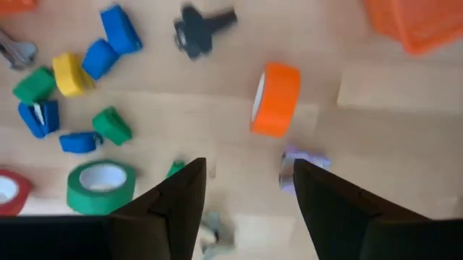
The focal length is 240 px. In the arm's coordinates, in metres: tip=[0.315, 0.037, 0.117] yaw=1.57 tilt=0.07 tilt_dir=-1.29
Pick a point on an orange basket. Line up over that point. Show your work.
Orange basket: at (422, 22)
Spot straight below the gripper: (250, 100)
Gap right in the picture ≈ 0.143 m
Gap up in the picture ≈ 0.068 m
Picture right, in the arm's axes = (cos(yaw), sin(yaw)) = (cos(1.57), sin(1.57)) = (0.001, 1.000)
Picture up, in the arm's axes = (-sin(yaw), cos(yaw)) = (-1.000, 0.001)
Move = gap right · picture right + gap up · picture up = 0.143 · (0.001, 1.000) + 0.068 · (-1.000, 0.001) = (-0.068, 0.143) m
Goal = tip + move = (0.315, 0.037) + (-0.068, 0.143) = (0.247, 0.180) m
Length of the move = √((-0.068)² + 0.143²) = 0.158 m
Lined up already (within 0.02 m)? 0.158 ≥ 0.02, so no
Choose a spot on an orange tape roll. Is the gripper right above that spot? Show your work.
Orange tape roll: at (275, 101)
Spot straight below the gripper: (250, 100)
Gap right in the picture ≈ 0.017 m
Gap up in the picture ≈ 0.014 m
Picture right, in the arm's axes = (cos(yaw), sin(yaw)) = (cos(1.57), sin(1.57)) = (0.001, 1.000)
Picture up, in the arm's axes = (-sin(yaw), cos(yaw)) = (-1.000, 0.001)
Move = gap right · picture right + gap up · picture up = 0.017 · (0.001, 1.000) + 0.014 · (-1.000, 0.001) = (-0.014, 0.017) m
Goal = tip + move = (0.315, 0.037) + (-0.014, 0.017) = (0.301, 0.054) m
Length of the move = √((-0.014)² + 0.017²) = 0.022 m
Lined up (within 0.02 m)? 0.022 ≥ 0.02, so no
